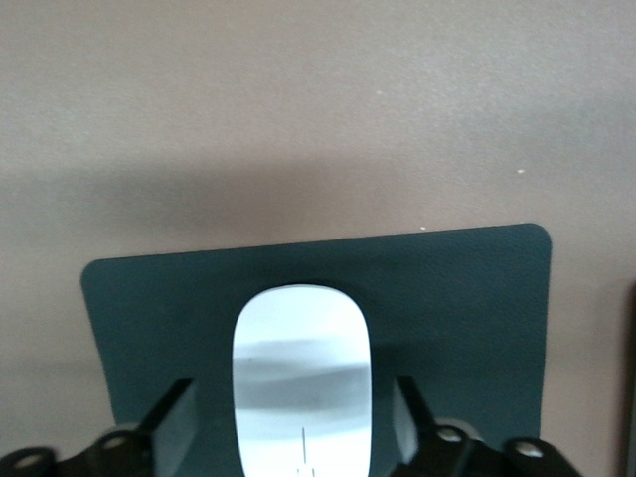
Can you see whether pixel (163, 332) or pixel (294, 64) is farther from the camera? pixel (163, 332)
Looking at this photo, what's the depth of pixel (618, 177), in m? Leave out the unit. 0.16
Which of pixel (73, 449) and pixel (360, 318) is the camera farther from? pixel (73, 449)
